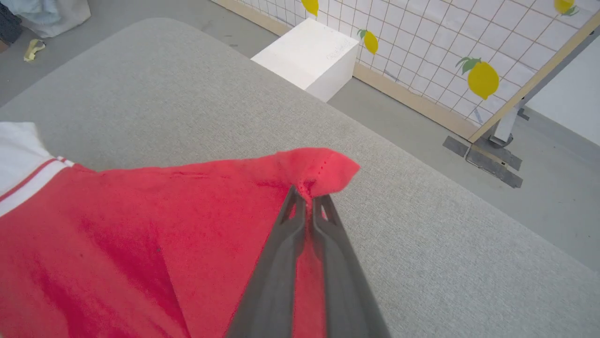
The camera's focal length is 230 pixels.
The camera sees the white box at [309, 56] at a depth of 29.2 in.
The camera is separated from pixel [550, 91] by 25.9 in.
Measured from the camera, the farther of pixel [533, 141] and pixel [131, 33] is pixel [533, 141].
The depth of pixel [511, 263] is 10.1 in.
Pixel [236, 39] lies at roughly 41.0 in from the camera.
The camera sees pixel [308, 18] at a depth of 33.1 in.
